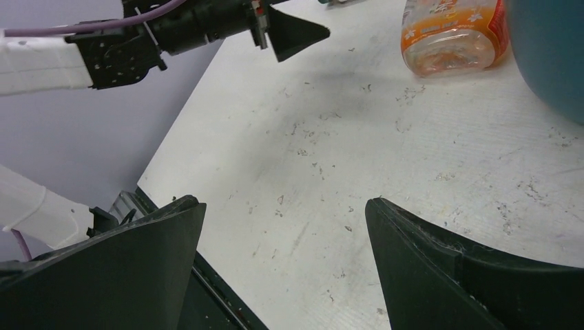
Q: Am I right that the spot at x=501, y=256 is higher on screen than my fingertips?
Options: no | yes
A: no
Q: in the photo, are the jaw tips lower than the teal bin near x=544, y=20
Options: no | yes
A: yes
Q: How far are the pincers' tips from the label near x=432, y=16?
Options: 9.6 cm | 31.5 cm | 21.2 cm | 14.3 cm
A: 31.5 cm
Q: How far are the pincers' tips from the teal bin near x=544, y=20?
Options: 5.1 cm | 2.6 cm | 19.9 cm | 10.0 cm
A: 19.9 cm
